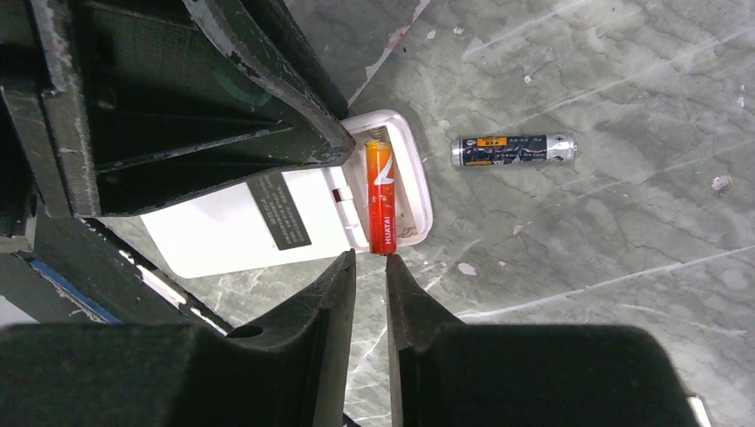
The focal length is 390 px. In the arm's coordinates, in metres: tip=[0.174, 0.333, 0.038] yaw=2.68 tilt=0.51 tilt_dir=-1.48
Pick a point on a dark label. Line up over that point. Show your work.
Dark label: pixel (268, 187)
Going straight down, the gripper lands at: (388, 229)
Error right in the image ~ -0.044 m
Error up in the image ~ 0.024 m
Image right, in the arm's axes = (cos(yaw), sin(yaw)) = (cos(2.68), sin(2.68)) = (-0.895, 0.445)
Image up, in the arm's axes = (-sin(yaw), cos(yaw)) = (-0.445, -0.895)
Move = error right * image right + error up * image up = -0.044 * (-0.895, 0.445) + 0.024 * (-0.445, -0.895) = (0.029, -0.041) m
New position = tip + move = (0.174, 0.333) + (0.029, -0.041) = (0.203, 0.292) m
Distance to move = sqrt(0.029**2 + (-0.041)**2) = 0.050 m
Already lined up (within 0.02 m)? 0.050 >= 0.02, so no
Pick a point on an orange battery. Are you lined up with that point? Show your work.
Orange battery: pixel (381, 191)
Going straight down, the gripper lands at: (388, 229)
Error right in the image ~ 0.003 m
Error up in the image ~ 0.027 m
Image right, in the arm's axes = (cos(yaw), sin(yaw)) = (cos(2.68), sin(2.68)) = (-0.895, 0.445)
Image up, in the arm's axes = (-sin(yaw), cos(yaw)) = (-0.445, -0.895)
Move = error right * image right + error up * image up = 0.003 * (-0.895, 0.445) + 0.027 * (-0.445, -0.895) = (-0.015, -0.023) m
New position = tip + move = (0.174, 0.333) + (-0.015, -0.023) = (0.159, 0.310) m
Distance to move = sqrt((-0.015)**2 + (-0.023)**2) = 0.027 m
Lined up (within 0.02 m)? 0.027 >= 0.02, so no
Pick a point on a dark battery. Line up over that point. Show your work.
Dark battery: pixel (481, 150)
Going straight down, the gripper lands at: (388, 229)
Error right in the image ~ 0.037 m
Error up in the image ~ 0.042 m
Image right, in the arm's axes = (cos(yaw), sin(yaw)) = (cos(2.68), sin(2.68)) = (-0.895, 0.445)
Image up, in the arm's axes = (-sin(yaw), cos(yaw)) = (-0.445, -0.895)
Move = error right * image right + error up * image up = 0.037 * (-0.895, 0.445) + 0.042 * (-0.445, -0.895) = (-0.052, -0.021) m
New position = tip + move = (0.174, 0.333) + (-0.052, -0.021) = (0.122, 0.312) m
Distance to move = sqrt((-0.052)**2 + (-0.021)**2) = 0.056 m
Already lined up (within 0.02 m)? 0.056 >= 0.02, so no
